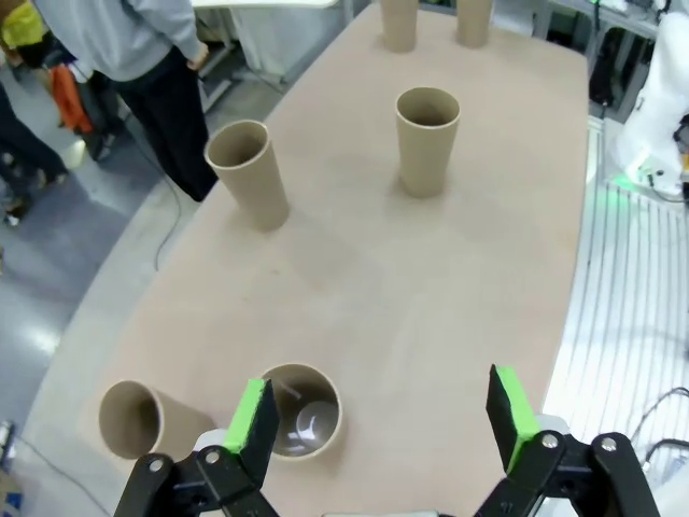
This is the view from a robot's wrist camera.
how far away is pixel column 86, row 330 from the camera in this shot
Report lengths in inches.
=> 61.0 inches.
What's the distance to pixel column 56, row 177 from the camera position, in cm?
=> 201.7 centimetres.
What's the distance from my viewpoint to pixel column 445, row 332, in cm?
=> 50.2 centimetres.
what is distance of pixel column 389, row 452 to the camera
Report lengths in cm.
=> 43.9 centimetres.
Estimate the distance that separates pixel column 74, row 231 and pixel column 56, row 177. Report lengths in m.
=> 0.572 metres.
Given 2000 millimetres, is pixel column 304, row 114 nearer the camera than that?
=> Yep.
